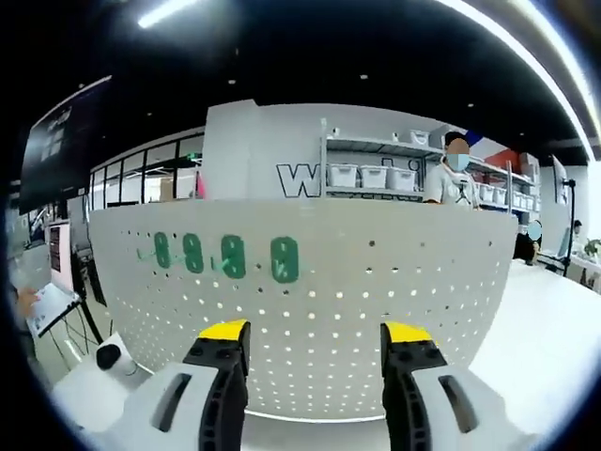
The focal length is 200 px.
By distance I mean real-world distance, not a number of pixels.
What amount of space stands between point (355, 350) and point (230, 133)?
2972 mm

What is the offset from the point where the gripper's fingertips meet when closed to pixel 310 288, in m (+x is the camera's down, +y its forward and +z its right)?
(-0.001, 0.054, -0.013)

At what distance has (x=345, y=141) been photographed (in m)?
2.082

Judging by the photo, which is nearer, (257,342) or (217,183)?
(257,342)

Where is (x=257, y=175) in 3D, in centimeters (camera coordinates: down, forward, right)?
(-77.3, 261.8, -75.1)

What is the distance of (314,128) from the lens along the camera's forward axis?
2.527 metres

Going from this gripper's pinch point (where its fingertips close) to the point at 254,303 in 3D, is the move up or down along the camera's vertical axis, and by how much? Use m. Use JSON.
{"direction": "down", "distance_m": 0.020}

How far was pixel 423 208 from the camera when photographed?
0.162 metres

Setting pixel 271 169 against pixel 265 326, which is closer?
pixel 265 326

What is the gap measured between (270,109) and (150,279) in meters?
2.966

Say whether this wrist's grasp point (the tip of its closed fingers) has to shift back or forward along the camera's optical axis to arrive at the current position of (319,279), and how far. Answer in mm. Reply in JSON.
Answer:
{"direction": "forward", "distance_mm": 51}

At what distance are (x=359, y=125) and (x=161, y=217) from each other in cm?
288.0

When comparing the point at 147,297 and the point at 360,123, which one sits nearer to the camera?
the point at 147,297

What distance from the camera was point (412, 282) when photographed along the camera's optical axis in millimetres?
174

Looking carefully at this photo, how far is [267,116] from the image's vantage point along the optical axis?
98.35 inches

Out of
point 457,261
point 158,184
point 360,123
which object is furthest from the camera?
point 158,184

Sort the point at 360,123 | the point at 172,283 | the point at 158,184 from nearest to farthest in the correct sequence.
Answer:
the point at 172,283 < the point at 360,123 < the point at 158,184

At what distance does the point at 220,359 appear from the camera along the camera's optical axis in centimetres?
6.3

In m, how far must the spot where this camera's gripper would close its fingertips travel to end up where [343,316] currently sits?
0.067

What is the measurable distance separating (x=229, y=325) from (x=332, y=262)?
107 mm

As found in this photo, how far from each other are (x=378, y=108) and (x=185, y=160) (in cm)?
354.3

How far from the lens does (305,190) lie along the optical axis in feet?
8.728

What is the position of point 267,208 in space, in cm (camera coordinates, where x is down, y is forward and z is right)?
(-2.0, 17.1, -3.9)

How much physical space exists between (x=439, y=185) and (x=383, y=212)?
1.147m

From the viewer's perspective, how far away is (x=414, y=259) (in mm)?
171

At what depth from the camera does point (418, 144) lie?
2.052 metres

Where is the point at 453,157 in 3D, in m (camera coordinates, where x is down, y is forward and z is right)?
(-0.475, 0.981, 0.913)
